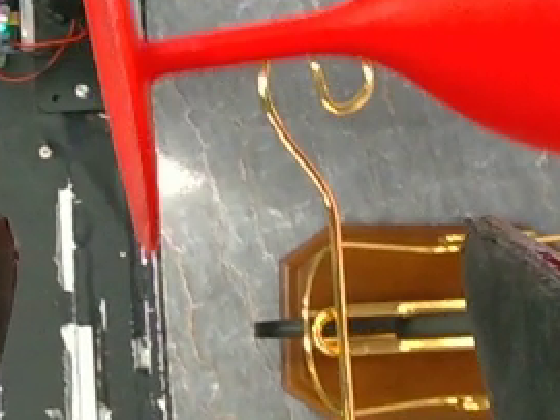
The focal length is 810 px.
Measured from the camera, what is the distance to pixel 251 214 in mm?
592

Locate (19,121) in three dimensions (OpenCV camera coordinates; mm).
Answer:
(-191, -65, 581)

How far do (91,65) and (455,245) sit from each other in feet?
0.970

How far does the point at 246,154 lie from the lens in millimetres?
599

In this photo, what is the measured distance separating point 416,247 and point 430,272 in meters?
0.020

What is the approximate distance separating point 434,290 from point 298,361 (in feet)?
0.354

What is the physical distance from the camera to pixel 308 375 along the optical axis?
1.854ft

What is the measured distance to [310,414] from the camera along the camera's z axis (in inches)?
22.53

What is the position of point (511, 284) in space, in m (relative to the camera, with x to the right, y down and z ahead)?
(0.036, 0.011, 0.127)

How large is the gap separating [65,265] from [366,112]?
250 mm

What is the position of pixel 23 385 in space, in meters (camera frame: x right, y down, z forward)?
(-0.175, 0.119, 0.552)

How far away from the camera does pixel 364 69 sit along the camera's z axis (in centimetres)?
62.0

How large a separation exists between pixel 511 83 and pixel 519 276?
5.4cm

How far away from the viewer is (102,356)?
1.846 ft

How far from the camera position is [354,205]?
0.601 meters

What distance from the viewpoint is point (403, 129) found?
615 millimetres

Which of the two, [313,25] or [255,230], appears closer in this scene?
[313,25]

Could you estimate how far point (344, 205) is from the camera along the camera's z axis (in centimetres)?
60.0

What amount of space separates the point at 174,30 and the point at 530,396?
530 mm
